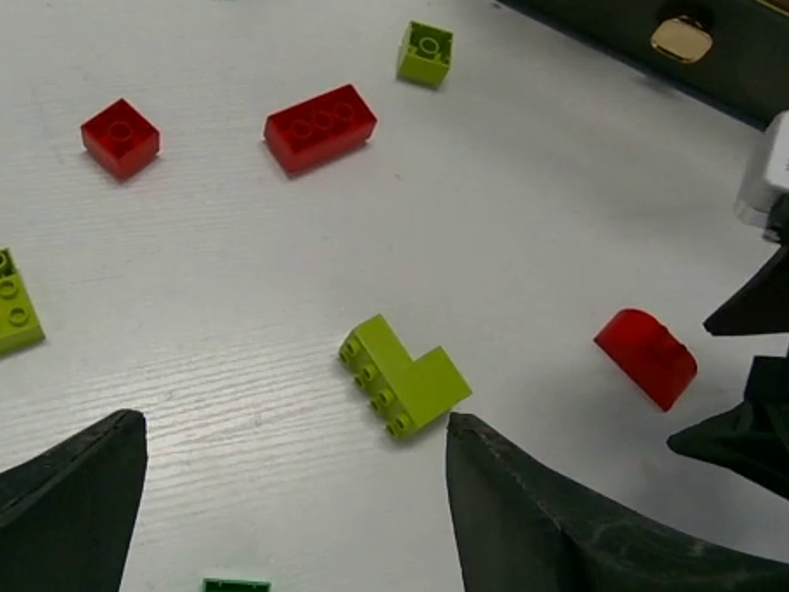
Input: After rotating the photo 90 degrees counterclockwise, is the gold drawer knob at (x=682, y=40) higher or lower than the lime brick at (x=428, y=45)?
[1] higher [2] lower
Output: [1] higher
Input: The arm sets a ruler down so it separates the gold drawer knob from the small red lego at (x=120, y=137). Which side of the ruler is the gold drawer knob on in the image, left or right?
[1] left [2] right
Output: [2] right
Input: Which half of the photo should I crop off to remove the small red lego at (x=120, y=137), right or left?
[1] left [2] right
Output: [1] left
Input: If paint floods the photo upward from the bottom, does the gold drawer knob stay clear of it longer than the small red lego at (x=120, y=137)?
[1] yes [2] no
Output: [1] yes
